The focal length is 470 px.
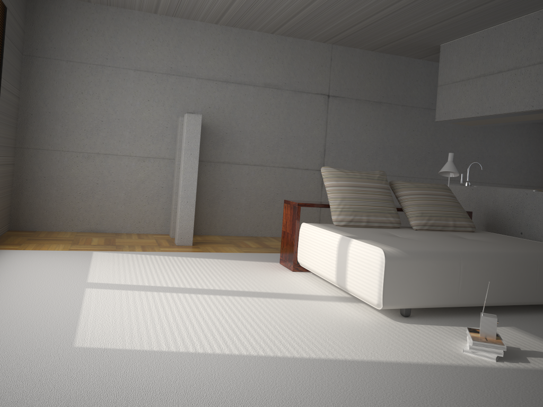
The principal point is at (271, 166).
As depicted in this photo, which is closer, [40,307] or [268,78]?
[40,307]

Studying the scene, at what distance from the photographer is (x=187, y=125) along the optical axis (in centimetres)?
592

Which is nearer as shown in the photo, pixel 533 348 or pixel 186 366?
pixel 186 366

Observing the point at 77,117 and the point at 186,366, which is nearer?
the point at 186,366

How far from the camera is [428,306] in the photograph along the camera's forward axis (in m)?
3.50

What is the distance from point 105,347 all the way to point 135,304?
2.67 ft

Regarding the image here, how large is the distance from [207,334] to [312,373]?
756 millimetres

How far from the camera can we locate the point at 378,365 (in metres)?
2.57

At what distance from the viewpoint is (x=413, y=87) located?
26.6 ft

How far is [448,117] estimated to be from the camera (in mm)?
6905

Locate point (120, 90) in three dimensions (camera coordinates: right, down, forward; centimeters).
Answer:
(-212, -106, 655)

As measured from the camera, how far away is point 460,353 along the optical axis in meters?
2.86

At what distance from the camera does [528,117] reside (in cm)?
612

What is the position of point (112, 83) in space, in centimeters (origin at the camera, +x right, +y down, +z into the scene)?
(-222, -114, 652)

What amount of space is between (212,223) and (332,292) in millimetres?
3237

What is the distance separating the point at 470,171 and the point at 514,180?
104 centimetres

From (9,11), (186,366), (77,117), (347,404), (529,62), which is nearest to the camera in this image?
(347,404)

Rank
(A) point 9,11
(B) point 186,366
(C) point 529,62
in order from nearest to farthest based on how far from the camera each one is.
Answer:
(B) point 186,366
(A) point 9,11
(C) point 529,62

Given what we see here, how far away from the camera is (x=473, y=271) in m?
3.61

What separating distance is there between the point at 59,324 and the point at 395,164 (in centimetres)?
627

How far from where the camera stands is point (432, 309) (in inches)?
150

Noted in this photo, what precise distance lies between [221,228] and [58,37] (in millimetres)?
3481

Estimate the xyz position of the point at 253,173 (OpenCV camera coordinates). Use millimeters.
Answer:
(-273, 116, 7197)
